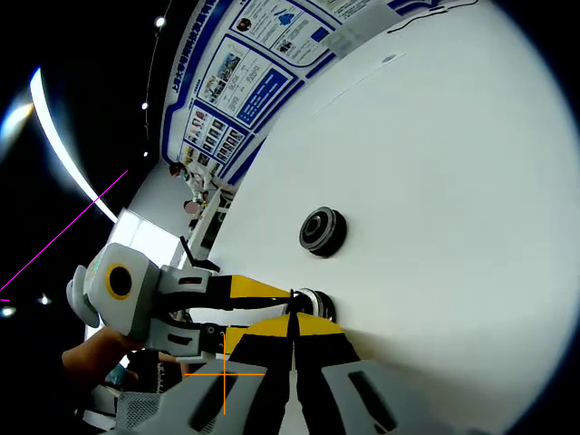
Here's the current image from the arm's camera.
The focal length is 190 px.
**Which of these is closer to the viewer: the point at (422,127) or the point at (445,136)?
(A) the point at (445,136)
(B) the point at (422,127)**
A

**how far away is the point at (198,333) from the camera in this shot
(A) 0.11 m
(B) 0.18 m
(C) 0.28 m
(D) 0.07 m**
A

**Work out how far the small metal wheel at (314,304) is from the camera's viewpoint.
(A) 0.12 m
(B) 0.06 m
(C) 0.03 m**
A

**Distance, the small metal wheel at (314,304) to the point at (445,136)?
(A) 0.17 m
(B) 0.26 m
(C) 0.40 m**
A

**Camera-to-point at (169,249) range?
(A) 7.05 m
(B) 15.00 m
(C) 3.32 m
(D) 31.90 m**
C

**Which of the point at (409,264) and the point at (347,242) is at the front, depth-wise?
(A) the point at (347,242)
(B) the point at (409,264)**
B

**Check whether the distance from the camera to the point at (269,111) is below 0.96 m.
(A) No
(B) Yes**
A

